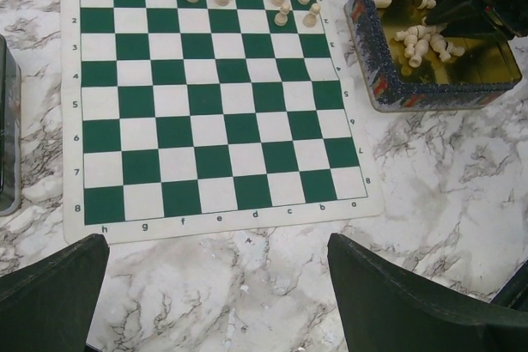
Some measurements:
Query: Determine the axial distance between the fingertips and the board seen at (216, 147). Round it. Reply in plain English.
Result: The along-axis distance from the fingertips to the board seen at (216, 147) works out to 21 centimeters.
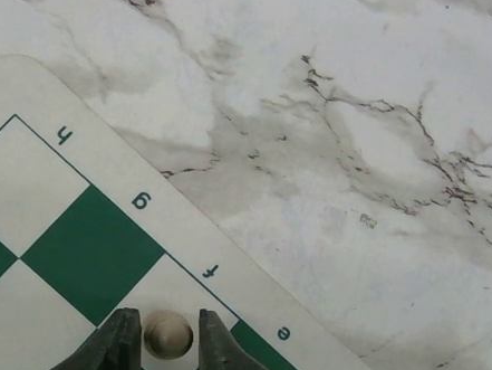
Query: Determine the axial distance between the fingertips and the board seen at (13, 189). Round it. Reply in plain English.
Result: The along-axis distance from the fingertips to the board seen at (13, 189) works out to 5 centimeters.
